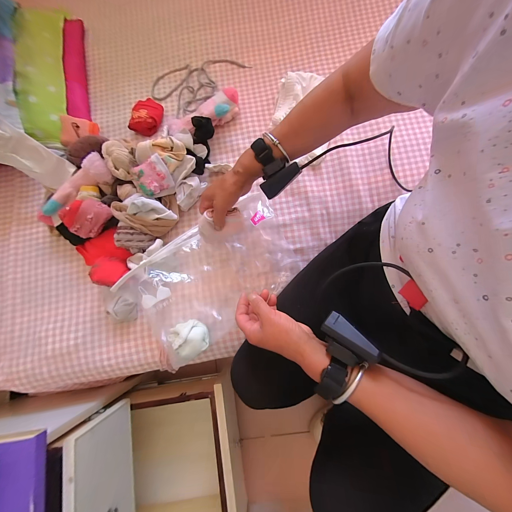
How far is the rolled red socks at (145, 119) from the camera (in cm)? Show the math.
Endpoints: (154, 100), (137, 133)
Actual size ~ 9.7 cm
Apparent size = sqrt((154 - 137)**2 + (133 - 100)**2) = 37 px
Focal length ~ 220 px
Distance = focal length * actual size / apparent size = 220 * 9.7 / 37 = 57.7 cm
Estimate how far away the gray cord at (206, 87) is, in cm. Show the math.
Endpoints: (176, 116), (245, 64)
Actual size ~ 23.6 cm
Apparent size = sqrt((245 - 176)**2 + (116 - 64)**2) = 86 px
Distance = focal length * actual size / apparent size = 220 * 23.6 / 86 = 60.4 cm
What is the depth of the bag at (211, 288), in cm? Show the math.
Endpoints: (150, 324), (280, 226)
Actual size ~ 34.0 cm
Apparent size = sqrt((280 - 150)**2 + (324 - 226)**2) = 163 px
Distance = focal length * actual size / apparent size = 220 * 34.0 / 163 = 45.9 cm
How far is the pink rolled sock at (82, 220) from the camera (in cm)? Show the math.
Endpoints: (61, 209), (97, 235)
Actual size ~ 9.3 cm
Apparent size = sqrt((97 - 61)**2 + (235 - 209)**2) = 44 px
Distance = focal length * actual size / apparent size = 220 * 9.3 / 44 = 46.5 cm
